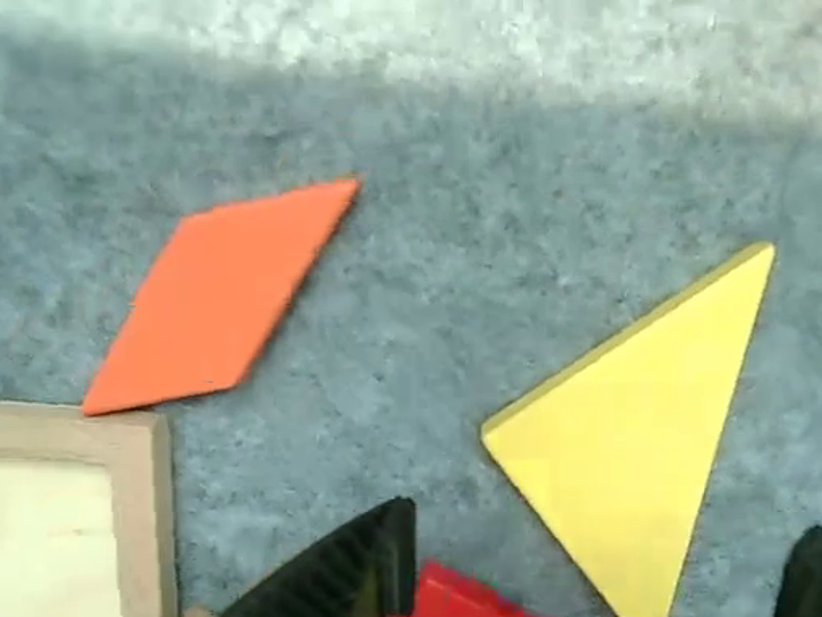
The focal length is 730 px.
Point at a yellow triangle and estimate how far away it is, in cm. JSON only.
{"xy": [609, 448], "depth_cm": 15.5}
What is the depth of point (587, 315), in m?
0.154
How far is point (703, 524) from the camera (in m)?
0.167
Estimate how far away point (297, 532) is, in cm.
17.1
